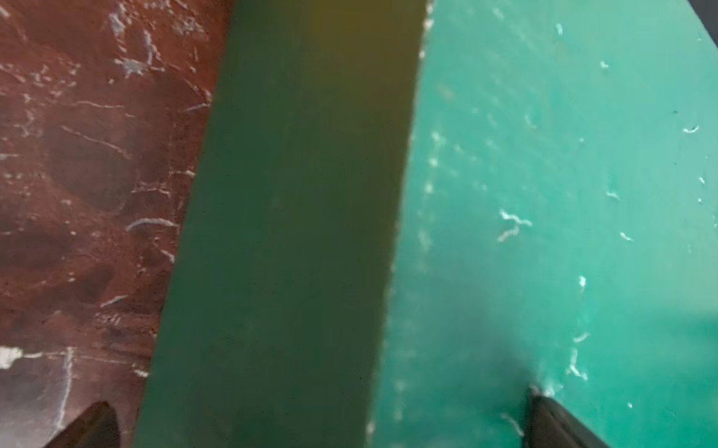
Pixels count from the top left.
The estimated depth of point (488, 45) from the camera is four inches.
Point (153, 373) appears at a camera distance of six inches.
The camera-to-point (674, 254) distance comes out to six inches.
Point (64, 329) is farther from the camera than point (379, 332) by two inches.
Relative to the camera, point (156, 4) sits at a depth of six inches.
